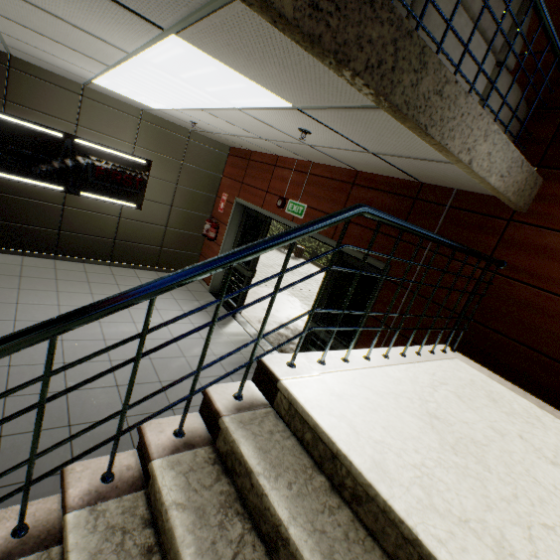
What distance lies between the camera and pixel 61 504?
1.41m

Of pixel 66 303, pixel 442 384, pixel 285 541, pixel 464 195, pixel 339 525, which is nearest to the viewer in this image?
pixel 285 541

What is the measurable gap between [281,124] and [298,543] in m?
3.23

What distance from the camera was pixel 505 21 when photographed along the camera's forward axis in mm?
2299

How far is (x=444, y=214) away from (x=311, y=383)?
2.69 metres

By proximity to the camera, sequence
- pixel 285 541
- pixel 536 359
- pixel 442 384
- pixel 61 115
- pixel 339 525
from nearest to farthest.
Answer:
pixel 285 541 → pixel 339 525 → pixel 442 384 → pixel 536 359 → pixel 61 115

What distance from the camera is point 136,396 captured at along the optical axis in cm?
361

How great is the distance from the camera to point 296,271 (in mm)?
15694

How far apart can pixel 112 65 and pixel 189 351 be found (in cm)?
369

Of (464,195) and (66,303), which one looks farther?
(66,303)

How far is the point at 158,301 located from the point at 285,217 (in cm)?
291

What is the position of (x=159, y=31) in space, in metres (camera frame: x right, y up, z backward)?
(-0.71, 1.46, -1.82)

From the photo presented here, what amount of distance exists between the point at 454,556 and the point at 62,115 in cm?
726

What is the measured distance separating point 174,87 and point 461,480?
3826mm

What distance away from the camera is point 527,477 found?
5.31ft

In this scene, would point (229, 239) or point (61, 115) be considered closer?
point (61, 115)

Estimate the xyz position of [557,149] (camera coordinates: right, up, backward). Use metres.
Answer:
(2.41, 1.14, -2.82)

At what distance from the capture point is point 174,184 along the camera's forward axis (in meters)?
6.97

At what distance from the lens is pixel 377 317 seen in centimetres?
400

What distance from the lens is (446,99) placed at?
172cm

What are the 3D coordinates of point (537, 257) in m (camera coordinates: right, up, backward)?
(2.26, 0.20, -2.85)

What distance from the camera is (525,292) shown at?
2.89m

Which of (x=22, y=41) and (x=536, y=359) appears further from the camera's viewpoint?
(x=22, y=41)
